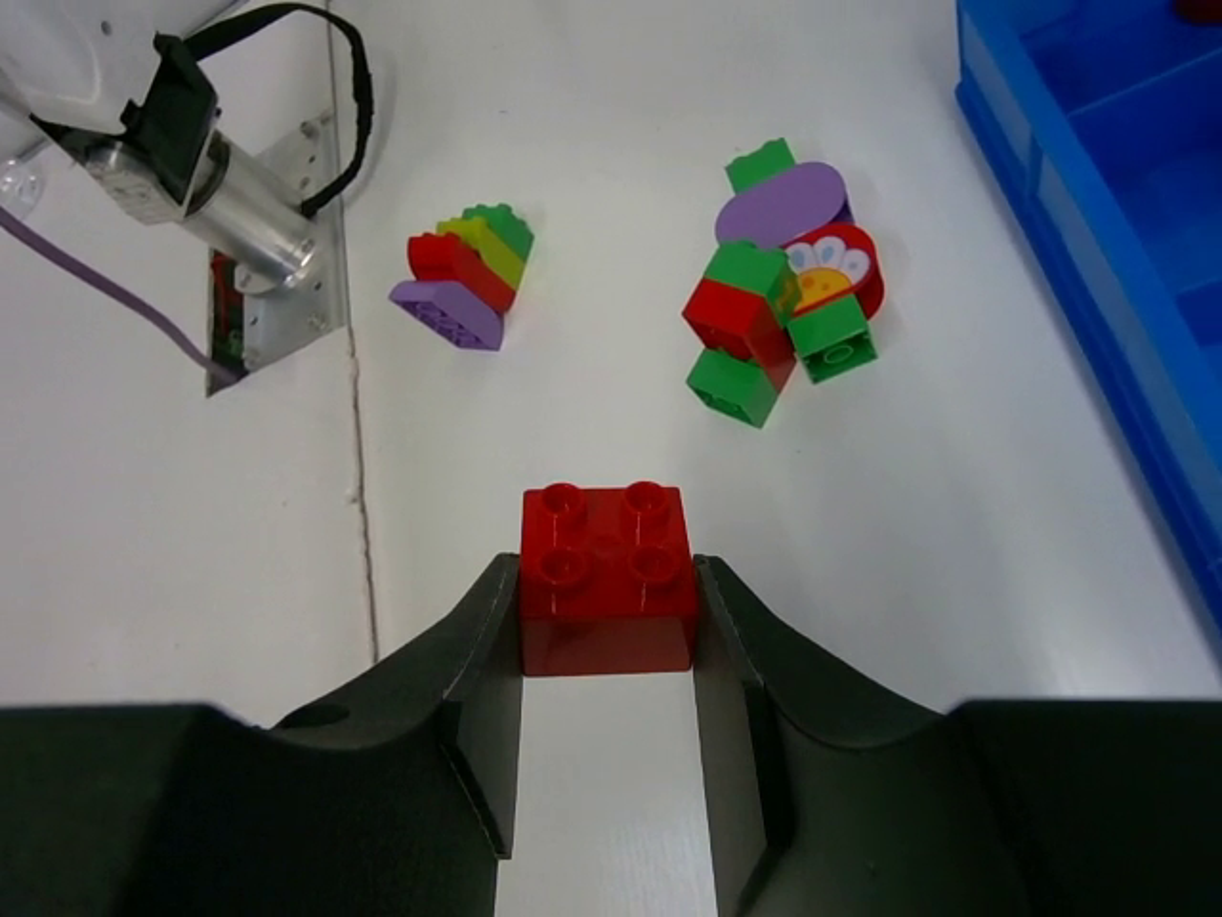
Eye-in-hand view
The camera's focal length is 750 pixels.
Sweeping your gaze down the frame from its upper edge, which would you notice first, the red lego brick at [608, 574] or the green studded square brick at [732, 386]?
The green studded square brick.

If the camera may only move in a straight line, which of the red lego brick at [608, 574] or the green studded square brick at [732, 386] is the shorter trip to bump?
The red lego brick.

